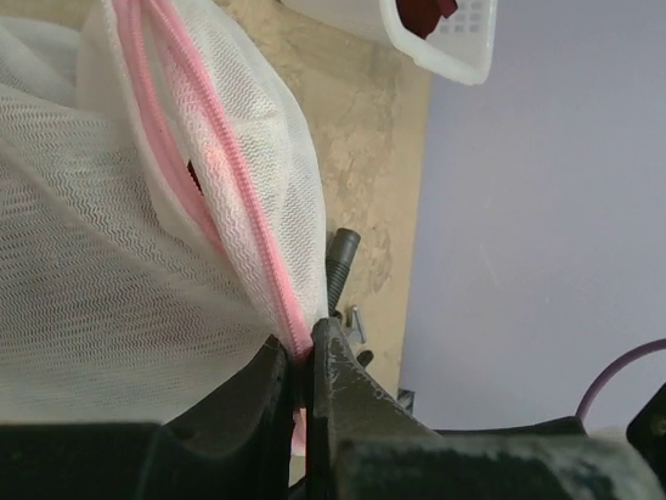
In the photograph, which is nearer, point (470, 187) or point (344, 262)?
point (344, 262)

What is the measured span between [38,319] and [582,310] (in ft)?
2.010

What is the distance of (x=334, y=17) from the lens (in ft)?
1.185

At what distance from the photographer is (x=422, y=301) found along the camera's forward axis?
28.08 inches

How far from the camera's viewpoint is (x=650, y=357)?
1.942 feet

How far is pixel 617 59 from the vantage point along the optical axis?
59.3 centimetres

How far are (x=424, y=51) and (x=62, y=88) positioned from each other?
0.249m

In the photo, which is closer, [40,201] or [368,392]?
[368,392]

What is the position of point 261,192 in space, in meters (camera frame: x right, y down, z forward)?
(-0.017, -0.014, 0.126)

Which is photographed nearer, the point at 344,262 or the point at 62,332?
the point at 62,332

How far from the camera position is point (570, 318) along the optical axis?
63.0cm

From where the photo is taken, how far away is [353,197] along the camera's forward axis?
512 millimetres

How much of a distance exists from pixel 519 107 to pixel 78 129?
611 millimetres

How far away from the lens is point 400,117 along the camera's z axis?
591 mm

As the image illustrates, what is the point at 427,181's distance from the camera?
0.701 metres

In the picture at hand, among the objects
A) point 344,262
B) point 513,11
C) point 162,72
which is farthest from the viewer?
point 513,11

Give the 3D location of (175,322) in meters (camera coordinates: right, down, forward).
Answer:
(-0.043, 0.020, 0.144)

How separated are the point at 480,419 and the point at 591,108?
1.352 feet

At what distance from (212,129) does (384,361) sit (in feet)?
1.838

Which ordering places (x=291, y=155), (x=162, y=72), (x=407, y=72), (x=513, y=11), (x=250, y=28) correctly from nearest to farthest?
1. (x=162, y=72)
2. (x=291, y=155)
3. (x=250, y=28)
4. (x=407, y=72)
5. (x=513, y=11)

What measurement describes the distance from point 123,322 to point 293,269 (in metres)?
0.054

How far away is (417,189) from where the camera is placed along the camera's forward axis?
0.669m

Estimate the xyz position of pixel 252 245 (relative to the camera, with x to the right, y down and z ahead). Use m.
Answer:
(-0.018, -0.001, 0.119)
